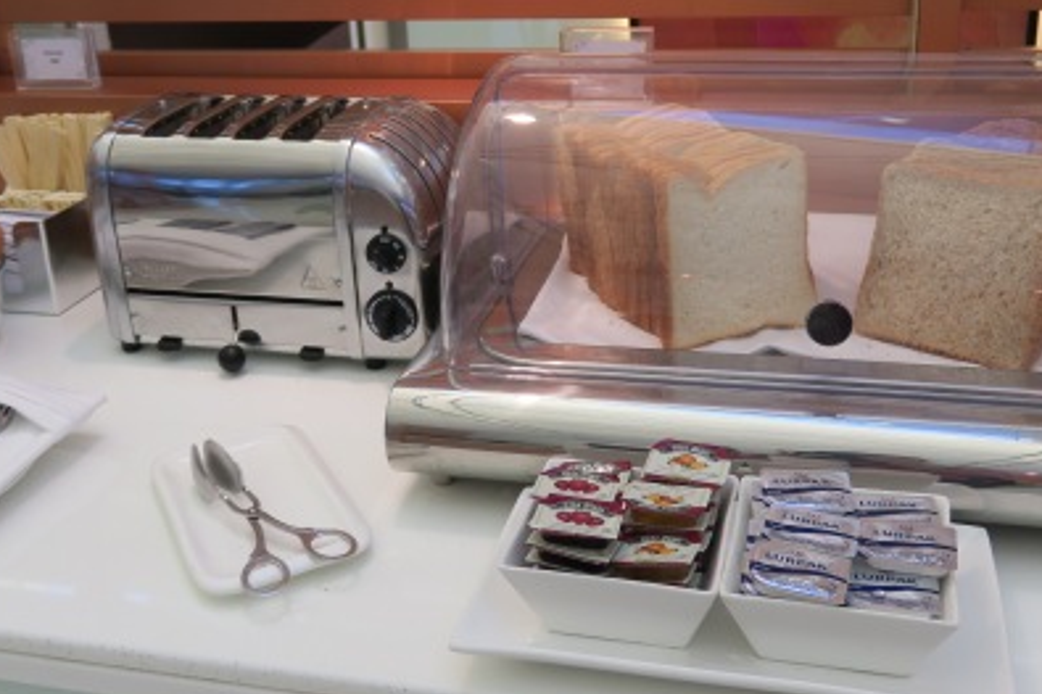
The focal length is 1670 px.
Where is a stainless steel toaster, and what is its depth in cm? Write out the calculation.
Pixel: (273, 225)
Endpoints: (93, 225), (441, 222)
Size in pixels = sqrt((441 - 93)**2 + (225 - 222)**2) = 348 px
Actual size ~ 26.3 cm
Distance = focal length * actual size / size in pixels = 1670 * 26.3 / 348 = 126.2 cm
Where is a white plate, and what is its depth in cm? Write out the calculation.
Pixel: (742, 668)
Endpoints: (452, 642), (1006, 658)
Size in pixels = sqrt((1006 - 452)**2 + (658 - 642)**2) = 554 px
Actual size ~ 30.9 cm
Distance = focal length * actual size / size in pixels = 1670 * 30.9 / 554 = 93.1 cm
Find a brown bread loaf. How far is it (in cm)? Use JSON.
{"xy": [1006, 241], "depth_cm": 111.1}
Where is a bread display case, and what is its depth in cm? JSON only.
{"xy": [879, 283], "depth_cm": 113.8}
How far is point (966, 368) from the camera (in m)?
1.101
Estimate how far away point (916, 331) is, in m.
1.123
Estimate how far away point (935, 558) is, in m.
0.931
